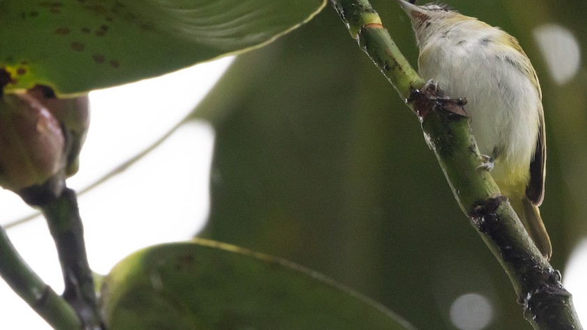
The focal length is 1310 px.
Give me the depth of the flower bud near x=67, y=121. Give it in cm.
about 39.0 cm

